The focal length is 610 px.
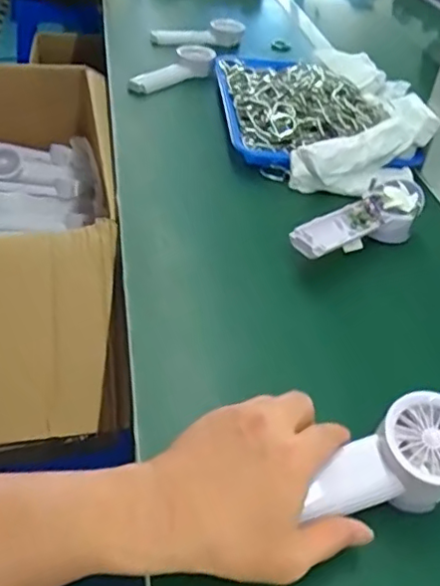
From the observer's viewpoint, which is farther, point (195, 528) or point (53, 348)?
point (53, 348)

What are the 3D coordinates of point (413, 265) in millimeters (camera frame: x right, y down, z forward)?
(218, -32, 685)

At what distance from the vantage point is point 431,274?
684mm

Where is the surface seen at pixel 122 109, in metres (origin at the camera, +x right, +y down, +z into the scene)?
(-0.140, -0.265, 0.869)

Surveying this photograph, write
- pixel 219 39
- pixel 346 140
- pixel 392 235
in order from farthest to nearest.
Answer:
1. pixel 219 39
2. pixel 346 140
3. pixel 392 235

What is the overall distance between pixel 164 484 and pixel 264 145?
1.770ft

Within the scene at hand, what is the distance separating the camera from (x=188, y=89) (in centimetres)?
93.9

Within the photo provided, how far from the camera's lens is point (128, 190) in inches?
27.15

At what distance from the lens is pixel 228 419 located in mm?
376

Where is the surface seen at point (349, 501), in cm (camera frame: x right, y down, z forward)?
(8.4, 13.5, 40.2)

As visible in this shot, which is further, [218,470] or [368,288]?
[368,288]

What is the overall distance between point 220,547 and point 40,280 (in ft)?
1.345

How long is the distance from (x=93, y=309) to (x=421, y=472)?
0.415 metres

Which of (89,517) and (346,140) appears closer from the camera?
(89,517)

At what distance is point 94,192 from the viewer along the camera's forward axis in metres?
0.918

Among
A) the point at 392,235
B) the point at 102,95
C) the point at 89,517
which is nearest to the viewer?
the point at 89,517

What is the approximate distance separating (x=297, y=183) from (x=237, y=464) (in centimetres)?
45.3

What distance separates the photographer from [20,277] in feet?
2.156

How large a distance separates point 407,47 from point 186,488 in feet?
5.843

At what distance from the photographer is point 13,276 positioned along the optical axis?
65.5 centimetres

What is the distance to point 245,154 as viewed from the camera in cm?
76.7

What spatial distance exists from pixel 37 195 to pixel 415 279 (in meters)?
0.591

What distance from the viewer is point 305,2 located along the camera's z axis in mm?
2578
